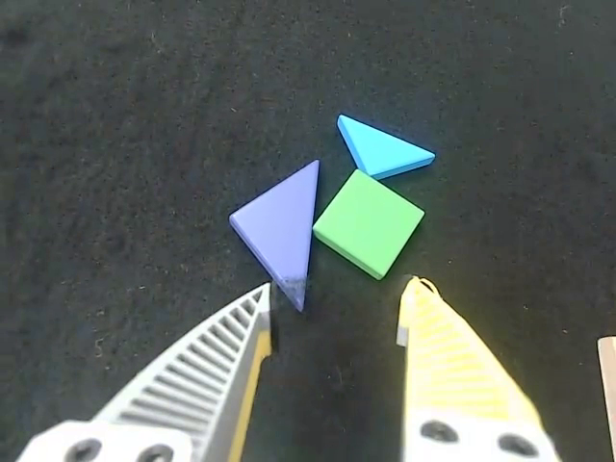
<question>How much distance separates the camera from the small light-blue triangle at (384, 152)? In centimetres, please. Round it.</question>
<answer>19</answer>
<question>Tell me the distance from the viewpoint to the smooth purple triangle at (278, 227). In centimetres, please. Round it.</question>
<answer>18</answer>
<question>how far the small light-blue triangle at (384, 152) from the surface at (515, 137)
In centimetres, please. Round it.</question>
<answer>7</answer>
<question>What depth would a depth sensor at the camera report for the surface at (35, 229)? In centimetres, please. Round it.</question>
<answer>18</answer>
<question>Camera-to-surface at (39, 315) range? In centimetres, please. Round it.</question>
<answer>17</answer>
